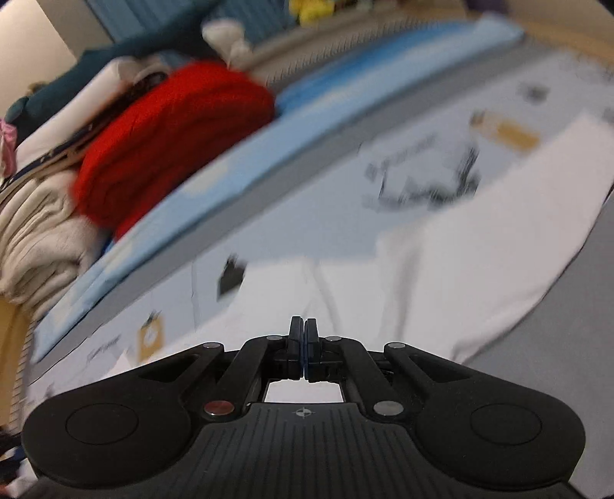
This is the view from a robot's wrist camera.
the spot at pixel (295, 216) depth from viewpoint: 39 centimetres
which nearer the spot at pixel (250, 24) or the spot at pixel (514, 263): The spot at pixel (514, 263)
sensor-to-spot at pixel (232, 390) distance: 7 centimetres
